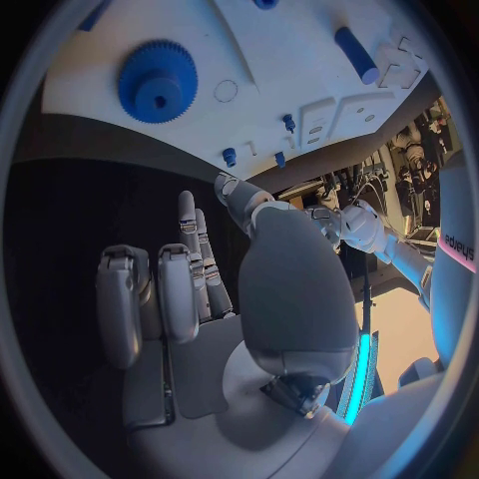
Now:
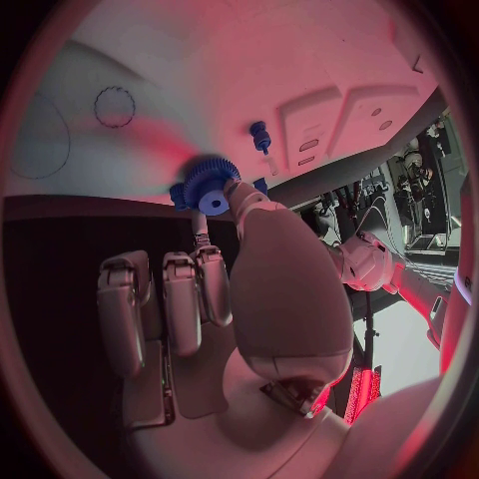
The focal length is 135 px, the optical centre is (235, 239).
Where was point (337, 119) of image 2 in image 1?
[334, 115]
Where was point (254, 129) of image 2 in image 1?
[286, 118]
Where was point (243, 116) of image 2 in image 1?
[282, 110]
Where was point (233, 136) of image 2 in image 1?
[273, 120]
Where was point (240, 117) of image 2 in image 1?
[280, 111]
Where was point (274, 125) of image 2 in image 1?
[297, 117]
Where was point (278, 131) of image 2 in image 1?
[298, 120]
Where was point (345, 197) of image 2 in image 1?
[346, 179]
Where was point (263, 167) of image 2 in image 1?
[284, 142]
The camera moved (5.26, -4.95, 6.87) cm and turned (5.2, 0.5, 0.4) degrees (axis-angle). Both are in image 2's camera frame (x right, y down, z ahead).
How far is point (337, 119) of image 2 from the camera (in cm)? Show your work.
In image 1: (334, 115)
Lens distortion: too large to triangulate
Depth ~ 8.6 cm
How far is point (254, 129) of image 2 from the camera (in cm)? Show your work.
In image 1: (286, 118)
Lens distortion: too large to triangulate
Depth ~ 9.4 cm
